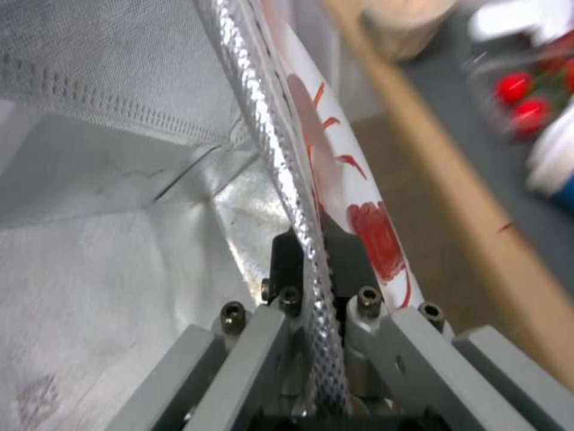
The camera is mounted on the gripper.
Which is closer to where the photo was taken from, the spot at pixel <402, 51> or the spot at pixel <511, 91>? the spot at pixel <511, 91>
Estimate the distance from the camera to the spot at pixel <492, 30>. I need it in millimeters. 365 mm
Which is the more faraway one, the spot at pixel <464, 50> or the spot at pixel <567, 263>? the spot at pixel <464, 50>
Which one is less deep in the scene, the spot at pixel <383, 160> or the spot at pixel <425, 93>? the spot at pixel <425, 93>
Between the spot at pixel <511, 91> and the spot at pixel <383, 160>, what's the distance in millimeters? 967 mm
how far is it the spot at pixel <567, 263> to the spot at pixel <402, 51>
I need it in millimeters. 290 mm
